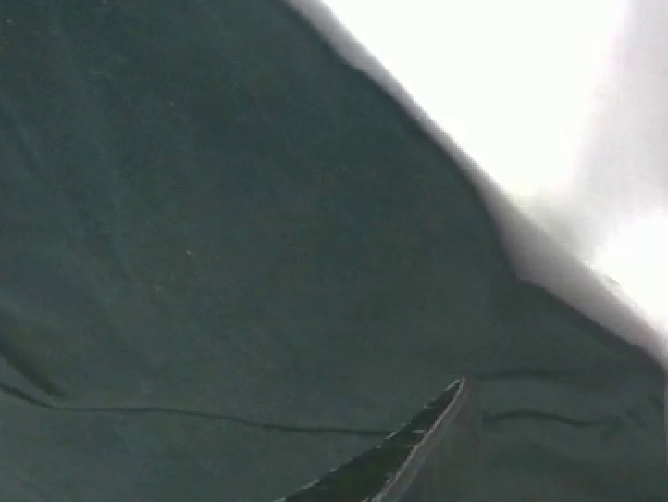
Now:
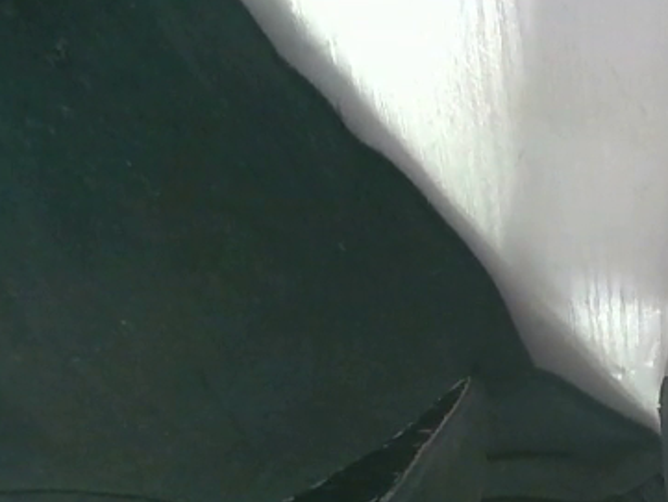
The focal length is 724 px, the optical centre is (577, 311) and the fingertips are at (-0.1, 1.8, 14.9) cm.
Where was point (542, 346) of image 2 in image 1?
[532, 261]
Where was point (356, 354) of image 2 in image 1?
[375, 276]
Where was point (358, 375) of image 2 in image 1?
[378, 296]
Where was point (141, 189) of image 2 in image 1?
[184, 127]
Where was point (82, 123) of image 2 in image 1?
[132, 69]
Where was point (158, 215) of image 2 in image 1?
[200, 150]
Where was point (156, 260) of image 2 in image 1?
[204, 192]
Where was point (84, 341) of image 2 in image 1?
[161, 271]
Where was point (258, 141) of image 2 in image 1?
[266, 74]
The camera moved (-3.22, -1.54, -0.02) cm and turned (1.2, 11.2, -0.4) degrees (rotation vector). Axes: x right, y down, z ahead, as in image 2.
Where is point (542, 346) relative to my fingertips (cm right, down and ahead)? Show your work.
In image 1: (532, 261)
Lens distortion: small
Without the rotation = (532, 261) rotated by (-1.2, -11.2, 0.4) degrees = (387, 274)
Disparity in x = 387 - 542 = -155 px
Pixels from centre = 387 - 577 = -190 px
Depth = (focal length * move right - pixels from centre * move ahead) / disparity = (724 * (-3.22) - (-190) * (-0.02)) / (-155) = (-2331.28 - 3.8) / (-155) = -2335.08 / (-155) = 15.1 cm
Right of the camera = (x - centre x) * depth / focal length = (542 - 577) * 15.1 / 724 = -0.7 cm
Down from the camera = (y - centre y) * depth / focal length = (346 - 311) * 15.1 / 724 = 0.7 cm
From the fingertips = (right, down, depth) - fingertips = (-0.7, 0.7, 15.1) - (-0.1, 1.8, 14.9) = (-0.6, -1.1, 0.2) cm
Between the fingers? maybe
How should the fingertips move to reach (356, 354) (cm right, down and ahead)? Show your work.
In image 1: (375, 276)
Lens distortion: small
Without the rotation = (375, 276) rotated by (-1.2, -11.2, 0.4) degrees = (212, 287)
Disparity in x = 212 - 356 = -144 px
Pixels from centre = 212 - 577 = -365 px
Depth = (focal length * move right - pixels from centre * move ahead) / disparity = (724 * (-3.22) - (-365) * (-0.02)) / (-144) = (-2331.28 - 7.3) / (-144) = -2338.58 / (-144) = 16.2 cm
Right of the camera = (x - centre x) * depth / focal length = (356 - 577) * 16.2 / 724 = -4.9 cm
Down from the camera = (y - centre y) * depth / focal length = (354 - 311) * 16.2 / 724 = 1.0 cm
From the fingertips = (right, down, depth) - fingertips = (-4.9, 1.0, 16.2) - (-0.1, 1.8, 14.9) = (-4.8, -0.8, 1.3) cm
Between the fingers? maybe
